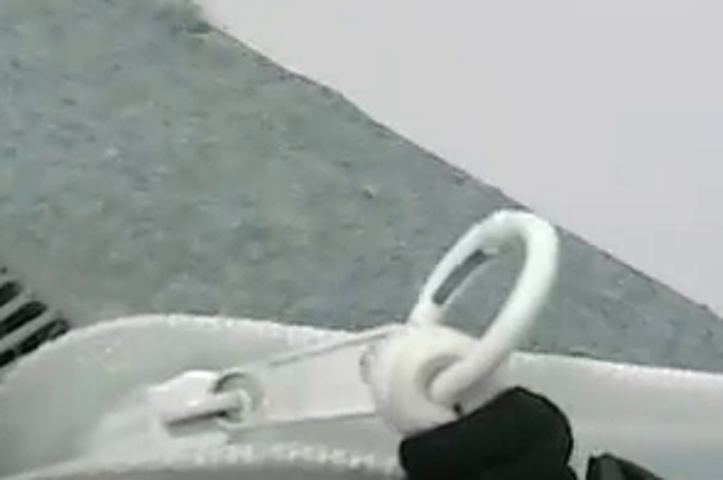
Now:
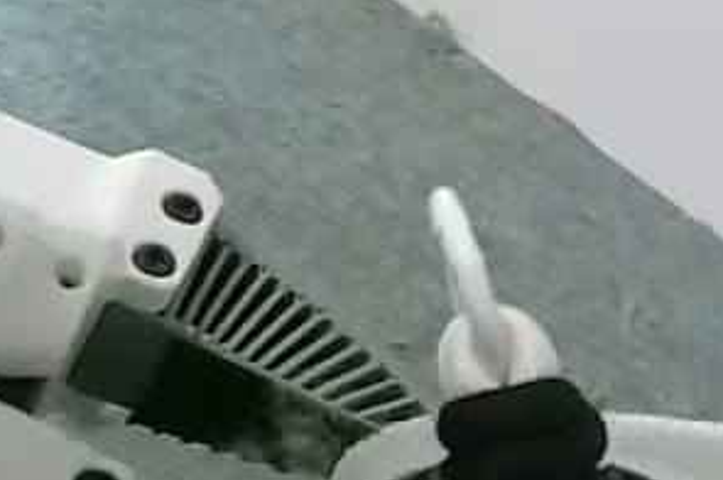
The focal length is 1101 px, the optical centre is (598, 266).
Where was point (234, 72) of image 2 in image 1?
out of view
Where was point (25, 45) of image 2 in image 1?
out of view
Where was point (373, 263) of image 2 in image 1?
[128, 272]
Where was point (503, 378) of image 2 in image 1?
moved
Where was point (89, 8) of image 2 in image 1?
out of view
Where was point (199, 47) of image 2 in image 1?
out of view
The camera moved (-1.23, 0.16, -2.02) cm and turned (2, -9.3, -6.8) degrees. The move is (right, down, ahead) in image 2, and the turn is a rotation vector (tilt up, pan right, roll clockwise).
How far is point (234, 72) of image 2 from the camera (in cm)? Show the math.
Same point in image 1: out of view, so can't triangulate
Depth by eye ≈ 50.9 cm
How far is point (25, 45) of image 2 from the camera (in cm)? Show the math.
Same point in image 1: out of view, so can't triangulate
Depth by eye ≈ 47.1 cm
